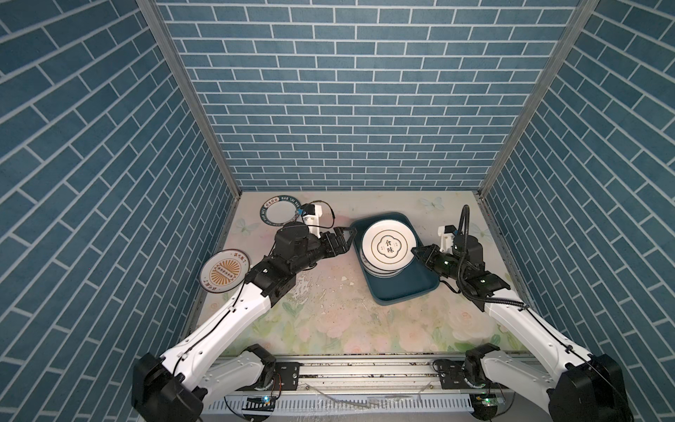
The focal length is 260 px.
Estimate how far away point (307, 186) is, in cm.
127.4
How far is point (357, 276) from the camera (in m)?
0.97
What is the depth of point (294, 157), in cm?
114.7
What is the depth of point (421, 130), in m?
1.03
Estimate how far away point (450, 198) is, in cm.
123.4
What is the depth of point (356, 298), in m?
0.91
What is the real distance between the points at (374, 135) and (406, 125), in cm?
12.9
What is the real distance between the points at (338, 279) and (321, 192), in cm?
47.3
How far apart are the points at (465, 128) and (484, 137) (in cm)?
9.9
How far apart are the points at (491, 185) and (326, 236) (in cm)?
96.2
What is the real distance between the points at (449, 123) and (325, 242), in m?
0.72
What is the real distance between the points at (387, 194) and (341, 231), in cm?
66.1
